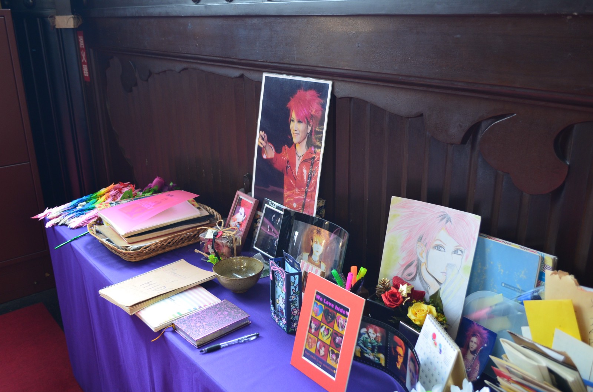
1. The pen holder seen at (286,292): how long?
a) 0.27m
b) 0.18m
b
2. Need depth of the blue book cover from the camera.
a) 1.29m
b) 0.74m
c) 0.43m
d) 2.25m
a
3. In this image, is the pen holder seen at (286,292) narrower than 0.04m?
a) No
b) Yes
a
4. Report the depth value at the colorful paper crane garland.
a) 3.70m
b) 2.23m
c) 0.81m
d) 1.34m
b
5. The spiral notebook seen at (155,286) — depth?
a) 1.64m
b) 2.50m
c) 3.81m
a
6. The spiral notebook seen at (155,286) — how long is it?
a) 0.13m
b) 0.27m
b
